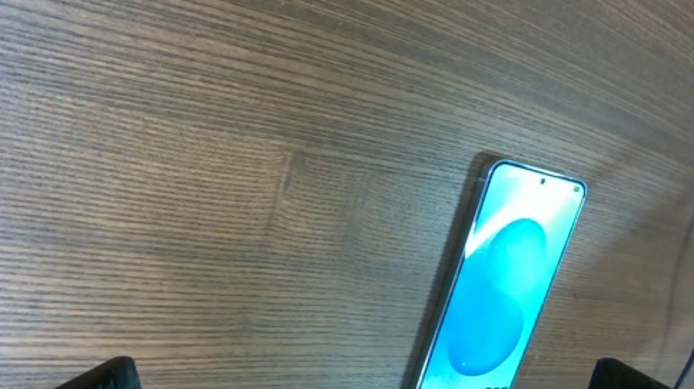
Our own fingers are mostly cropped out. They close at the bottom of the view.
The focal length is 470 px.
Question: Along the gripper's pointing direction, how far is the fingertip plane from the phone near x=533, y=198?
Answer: The forward offset of the phone near x=533, y=198 from the gripper's fingertips along the gripper's pointing direction is 0.145 m.

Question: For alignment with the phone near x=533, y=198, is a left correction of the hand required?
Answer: No

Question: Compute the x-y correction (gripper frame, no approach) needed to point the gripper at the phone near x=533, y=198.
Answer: To line the gripper up with the phone near x=533, y=198 in its own frame, it should move 0.083 m to the right and 0.021 m down.

